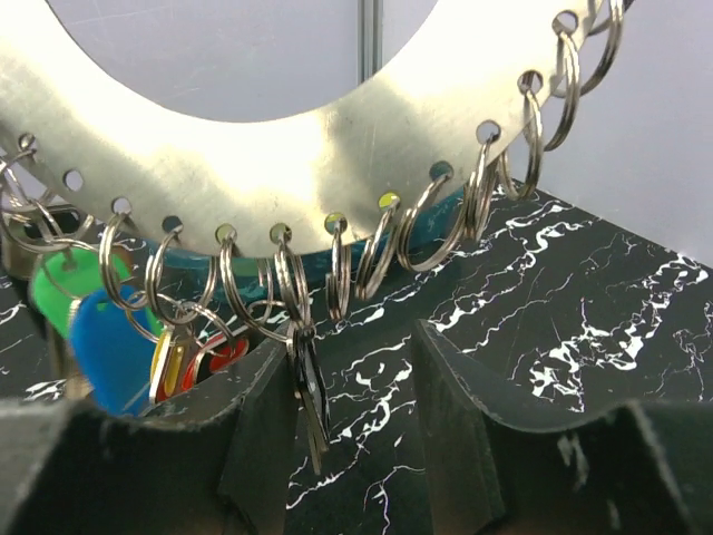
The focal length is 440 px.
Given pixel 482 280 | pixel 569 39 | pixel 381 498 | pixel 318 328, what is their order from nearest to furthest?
pixel 569 39 → pixel 381 498 → pixel 318 328 → pixel 482 280

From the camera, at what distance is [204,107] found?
0.628 meters

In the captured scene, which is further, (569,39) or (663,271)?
(663,271)

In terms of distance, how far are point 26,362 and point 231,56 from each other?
464mm

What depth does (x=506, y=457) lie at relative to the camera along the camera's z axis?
0.175ft

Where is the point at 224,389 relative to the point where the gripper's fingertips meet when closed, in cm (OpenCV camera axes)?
(-2.5, 0.4, -6.3)

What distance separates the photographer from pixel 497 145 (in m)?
0.086

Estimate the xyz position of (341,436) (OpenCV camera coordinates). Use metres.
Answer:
(-0.015, 0.125, 0.332)

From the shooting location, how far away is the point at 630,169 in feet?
1.675

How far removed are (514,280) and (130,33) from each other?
21.32 inches

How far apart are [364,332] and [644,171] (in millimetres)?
378

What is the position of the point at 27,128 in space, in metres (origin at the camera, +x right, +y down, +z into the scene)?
(-0.068, -0.029, 0.088)

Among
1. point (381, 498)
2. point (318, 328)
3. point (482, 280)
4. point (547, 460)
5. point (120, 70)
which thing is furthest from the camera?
point (120, 70)

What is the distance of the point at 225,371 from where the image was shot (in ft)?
0.321

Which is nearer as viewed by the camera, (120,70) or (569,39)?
(569,39)

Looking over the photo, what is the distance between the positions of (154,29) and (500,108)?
0.603 m

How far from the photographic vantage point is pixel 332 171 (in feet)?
0.286

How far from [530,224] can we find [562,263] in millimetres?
79

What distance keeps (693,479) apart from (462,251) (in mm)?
490

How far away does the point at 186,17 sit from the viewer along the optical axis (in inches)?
21.86

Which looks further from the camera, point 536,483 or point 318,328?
point 318,328

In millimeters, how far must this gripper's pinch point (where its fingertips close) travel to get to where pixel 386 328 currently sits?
272

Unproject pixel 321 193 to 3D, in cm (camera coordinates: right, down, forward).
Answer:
(-0.8, -1.6, 8.9)

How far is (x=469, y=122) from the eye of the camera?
0.084 meters

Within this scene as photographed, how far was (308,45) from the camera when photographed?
676 mm

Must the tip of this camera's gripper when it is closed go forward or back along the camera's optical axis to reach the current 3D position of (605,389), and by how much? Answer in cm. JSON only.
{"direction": "forward", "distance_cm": 21.4}

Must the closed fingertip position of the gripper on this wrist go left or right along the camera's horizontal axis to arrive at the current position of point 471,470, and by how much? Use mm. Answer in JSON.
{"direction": "right", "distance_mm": 20}
